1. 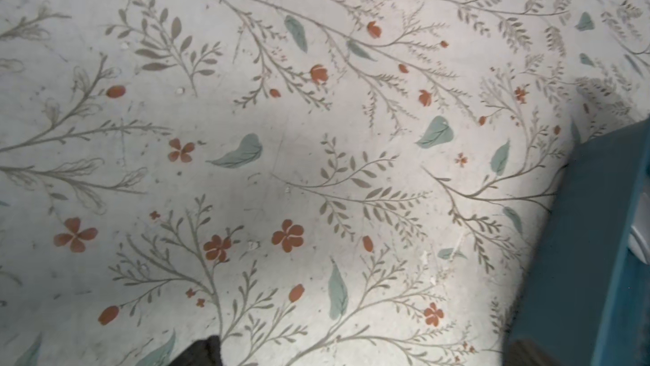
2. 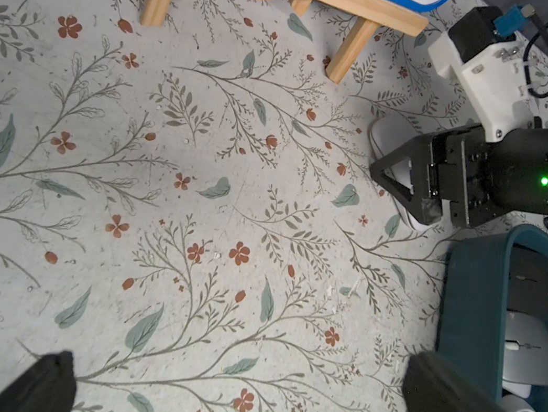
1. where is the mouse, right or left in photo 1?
right
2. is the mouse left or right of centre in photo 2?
right
